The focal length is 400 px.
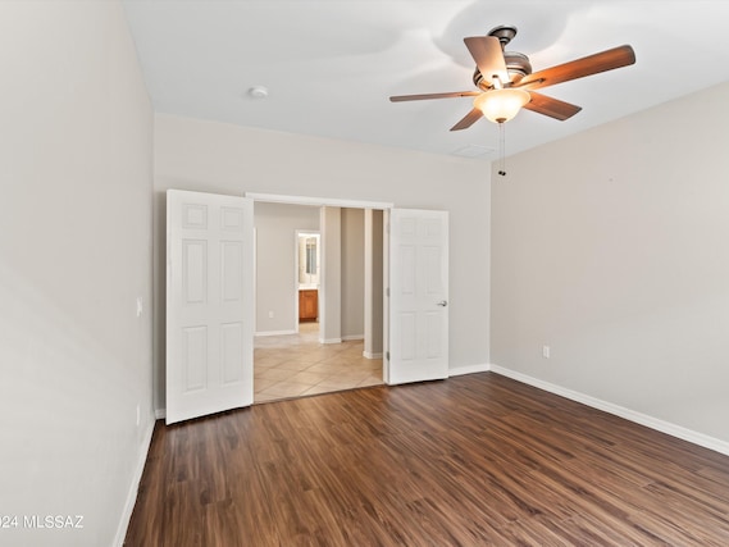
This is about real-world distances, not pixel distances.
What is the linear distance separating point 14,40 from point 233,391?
3.41 m

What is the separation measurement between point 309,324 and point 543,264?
6.13 m

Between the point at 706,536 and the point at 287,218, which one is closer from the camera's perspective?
the point at 706,536

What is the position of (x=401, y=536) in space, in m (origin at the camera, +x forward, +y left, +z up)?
(2.05, -0.19, -1.34)

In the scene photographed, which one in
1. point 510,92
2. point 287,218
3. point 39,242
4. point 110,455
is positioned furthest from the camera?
point 287,218

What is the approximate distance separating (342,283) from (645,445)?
5102mm

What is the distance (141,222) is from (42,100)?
2.05 m

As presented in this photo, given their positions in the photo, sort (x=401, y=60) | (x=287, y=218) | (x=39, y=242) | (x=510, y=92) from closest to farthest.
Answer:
(x=39, y=242) < (x=510, y=92) < (x=401, y=60) < (x=287, y=218)

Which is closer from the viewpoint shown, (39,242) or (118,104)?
(39,242)

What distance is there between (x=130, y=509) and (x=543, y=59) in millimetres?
3728

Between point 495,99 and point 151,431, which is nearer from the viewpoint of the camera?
point 495,99

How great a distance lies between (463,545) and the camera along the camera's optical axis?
6.47 feet

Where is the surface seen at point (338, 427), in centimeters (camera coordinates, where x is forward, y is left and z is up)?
(346, 21, -132)

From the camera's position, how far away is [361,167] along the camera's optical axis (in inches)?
181

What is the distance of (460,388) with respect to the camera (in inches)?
178

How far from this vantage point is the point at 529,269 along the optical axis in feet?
15.4

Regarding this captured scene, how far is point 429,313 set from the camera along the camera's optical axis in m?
4.83

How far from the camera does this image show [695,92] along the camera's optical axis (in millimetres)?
3088

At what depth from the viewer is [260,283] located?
26.3ft

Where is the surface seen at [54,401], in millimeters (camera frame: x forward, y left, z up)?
(1185, 879, -364)

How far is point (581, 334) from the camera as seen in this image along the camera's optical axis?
159 inches

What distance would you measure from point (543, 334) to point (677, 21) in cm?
312

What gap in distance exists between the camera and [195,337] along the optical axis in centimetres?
370
